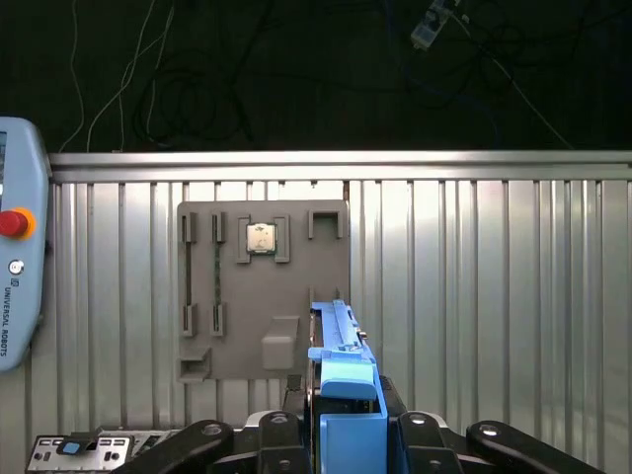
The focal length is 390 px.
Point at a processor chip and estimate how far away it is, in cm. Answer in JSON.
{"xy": [263, 238], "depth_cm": 46.0}
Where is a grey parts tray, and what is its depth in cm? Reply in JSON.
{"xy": [296, 285], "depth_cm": 47.2}
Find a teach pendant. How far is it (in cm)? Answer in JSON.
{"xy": [15, 285], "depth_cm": 44.2}
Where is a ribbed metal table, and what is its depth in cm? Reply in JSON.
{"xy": [475, 296], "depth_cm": 48.4}
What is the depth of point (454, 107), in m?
1.31
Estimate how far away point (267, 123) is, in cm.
130.1
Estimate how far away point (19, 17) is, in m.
1.30
